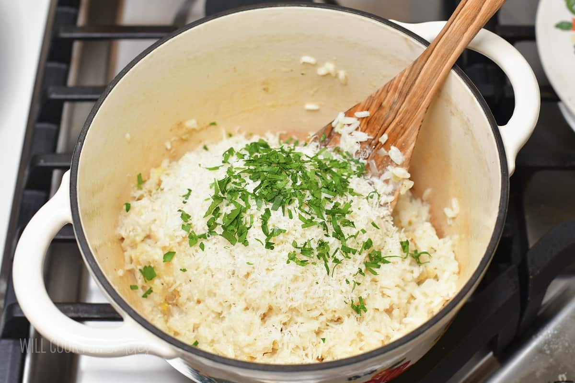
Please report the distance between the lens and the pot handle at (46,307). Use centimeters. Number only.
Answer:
43.5
